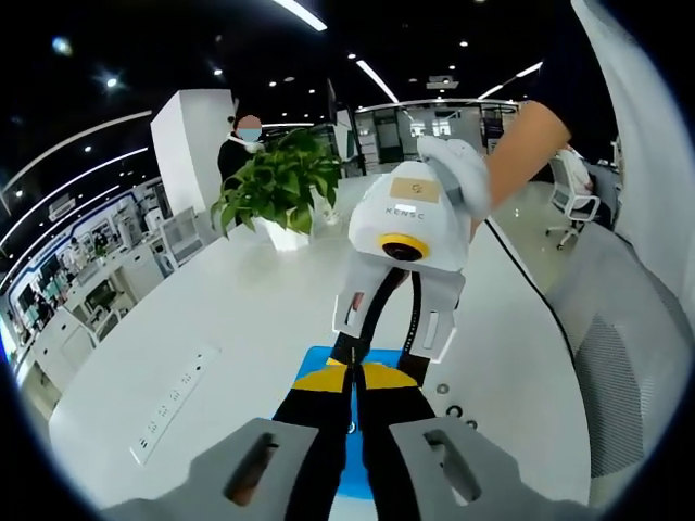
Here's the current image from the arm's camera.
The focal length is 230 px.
measured depth of the potted plant at pixel (283, 183): 499 mm.
the potted plant at pixel (283, 183) / point (356, 313) distance: 429 mm.
line length point (432, 228) to point (288, 271): 503 mm.
point (394, 361) vs point (432, 228) farther: Point (394, 361).
distance to point (495, 90) minus distance to point (288, 271): 3203 mm.
est. distance point (495, 90) to point (200, 181): 6773 mm.
